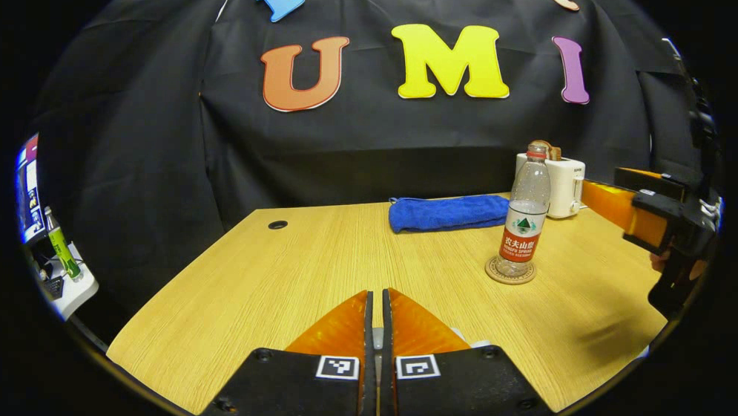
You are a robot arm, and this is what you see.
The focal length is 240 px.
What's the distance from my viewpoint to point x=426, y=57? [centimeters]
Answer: 55.7 centimeters.
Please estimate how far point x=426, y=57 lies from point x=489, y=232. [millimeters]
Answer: 583 millimeters.
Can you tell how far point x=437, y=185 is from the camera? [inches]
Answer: 27.1 inches.
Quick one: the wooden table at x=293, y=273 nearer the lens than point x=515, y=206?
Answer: No.
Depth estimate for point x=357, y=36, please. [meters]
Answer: 0.574 meters.
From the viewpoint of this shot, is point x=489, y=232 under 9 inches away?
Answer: No.
